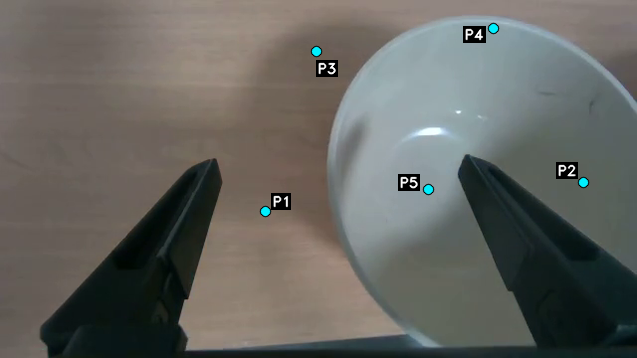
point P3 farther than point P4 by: 0.064 m
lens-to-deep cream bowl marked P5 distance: 0.191 m
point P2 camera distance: 0.158 m
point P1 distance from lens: 0.191 m
